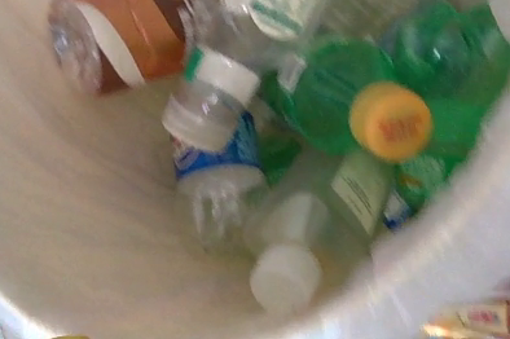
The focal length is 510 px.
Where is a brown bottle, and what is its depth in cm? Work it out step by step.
Pixel: (121, 35)
Edge pixels: (53, 46), (192, 26)
Size in the image = √((192 − 53)² + (46 − 26)²) = 140 px
Physical size ≈ 7.7 cm
Depth = focal length × physical size / size in the image = 510 × 7.7 / 140 = 28.1 cm
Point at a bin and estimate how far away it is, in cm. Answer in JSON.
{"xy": [45, 184], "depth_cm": 26.2}
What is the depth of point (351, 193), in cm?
27.3
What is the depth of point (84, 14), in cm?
25.7
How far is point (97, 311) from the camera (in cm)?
19.6
